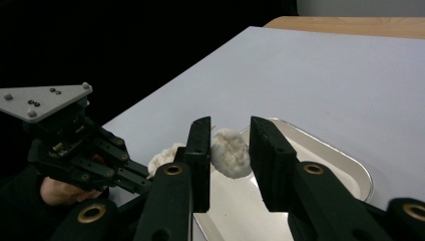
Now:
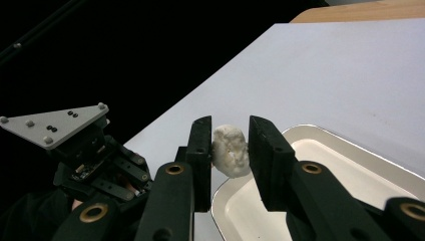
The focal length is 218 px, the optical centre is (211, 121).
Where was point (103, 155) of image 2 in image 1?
[83, 135]
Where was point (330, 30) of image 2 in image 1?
[297, 38]
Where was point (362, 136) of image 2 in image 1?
[317, 129]
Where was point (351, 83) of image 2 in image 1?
[311, 86]
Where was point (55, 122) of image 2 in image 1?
[36, 97]
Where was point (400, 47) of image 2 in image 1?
[351, 59]
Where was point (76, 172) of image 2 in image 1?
[54, 149]
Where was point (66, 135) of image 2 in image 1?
[49, 110]
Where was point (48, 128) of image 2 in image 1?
[30, 102]
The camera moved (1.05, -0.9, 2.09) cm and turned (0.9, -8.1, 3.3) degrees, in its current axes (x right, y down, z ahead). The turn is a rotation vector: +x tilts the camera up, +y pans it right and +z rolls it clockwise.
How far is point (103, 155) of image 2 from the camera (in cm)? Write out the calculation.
Same point in image 1: (83, 135)
Lens distortion: small
Without the rotation = (83, 135) rotated by (-0.9, 8.1, -3.3) degrees = (122, 143)
Parallax in x = 122 - 103 = 19 px
Pixels from centre = 122 - 211 = -89 px
Depth = (focal length · move right - pixels from centre · move ahead) / parallax = (218 · 1.05 - (-89) · 2.09) / 19 = (228.9 - (-186.01)) / 19 = 414.91 / 19 = 21.8 cm
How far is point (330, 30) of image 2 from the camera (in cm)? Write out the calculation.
Same point in image 1: (297, 38)
Lens distortion: small
Without the rotation = (297, 38) rotated by (-0.9, 8.1, -3.3) degrees = (329, 30)
Parallax in x = 329 - 330 = -1 px, too small to triangulate
Depth by eye ≈ 39.1 cm
